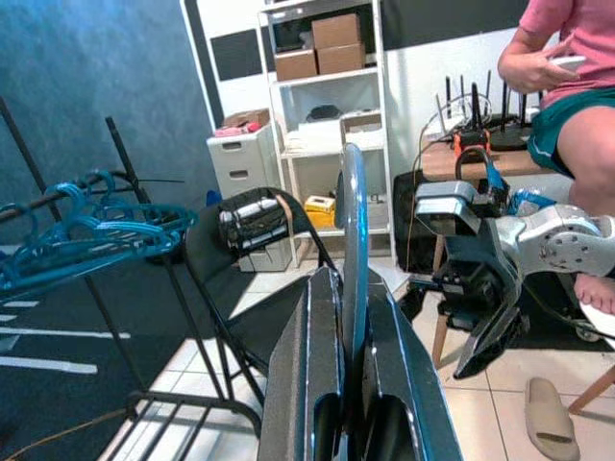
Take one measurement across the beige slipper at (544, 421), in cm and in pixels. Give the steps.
Actual span: about 12.4 cm
Edge pixels: (527, 426), (569, 415)
Span in the image = sqrt((569 - 527)^2 + (426 - 415)^2) = 43 px
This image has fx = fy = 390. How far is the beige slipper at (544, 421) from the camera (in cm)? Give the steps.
Distance = focal length * actual span / span in the image = 390 * 12.4 / 43 = 112.5 cm
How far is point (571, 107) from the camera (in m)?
0.915
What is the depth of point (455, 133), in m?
1.209
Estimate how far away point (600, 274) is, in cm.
38.0
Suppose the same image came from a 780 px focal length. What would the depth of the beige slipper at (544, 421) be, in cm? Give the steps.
Distance = focal length * actual span / span in the image = 780 * 12.4 / 43 = 224.9 cm
